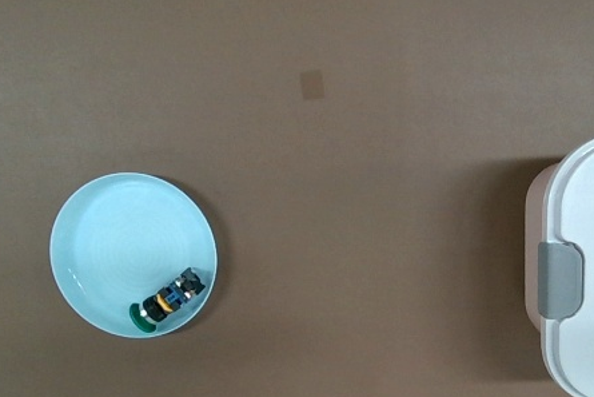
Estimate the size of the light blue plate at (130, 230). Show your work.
Actual size ≈ 18.6 cm
Edges: (73, 195), (193, 316)
Size in pixels = √((193 − 73)² + (316 − 195)²) = 170 px
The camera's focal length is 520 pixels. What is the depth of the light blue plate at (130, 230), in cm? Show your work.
Distance from the camera = focal length × actual size / size in pixels = 520 × 18.6 / 170 = 56.9 cm
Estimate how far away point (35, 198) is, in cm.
57.7
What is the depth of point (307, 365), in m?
0.604
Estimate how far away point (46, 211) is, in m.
0.579
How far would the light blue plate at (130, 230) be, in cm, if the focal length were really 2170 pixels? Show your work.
Distance from the camera = focal length × actual size / size in pixels = 2170 × 18.6 / 170 = 237.4 cm
